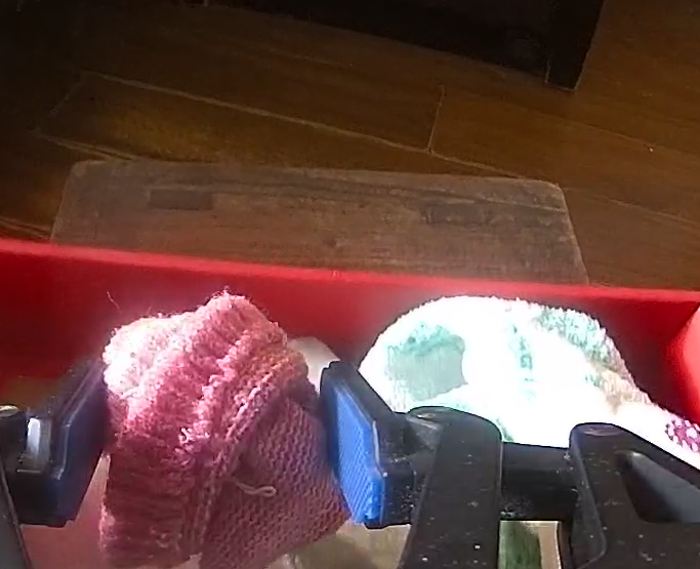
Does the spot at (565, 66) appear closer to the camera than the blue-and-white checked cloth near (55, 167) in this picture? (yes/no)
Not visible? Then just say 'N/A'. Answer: N/A
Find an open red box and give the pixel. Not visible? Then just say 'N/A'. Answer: (15, 287)
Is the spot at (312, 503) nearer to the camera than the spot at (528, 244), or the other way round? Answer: spot at (312, 503)
